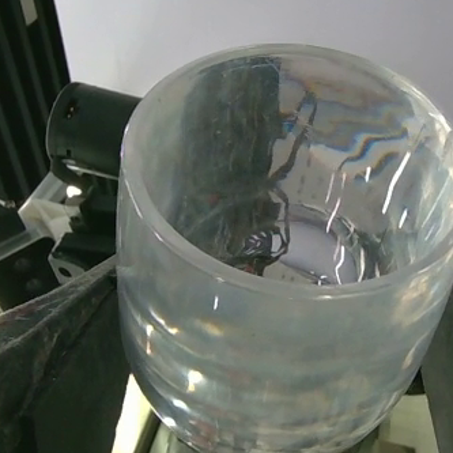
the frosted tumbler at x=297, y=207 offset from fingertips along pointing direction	0.2 inches.
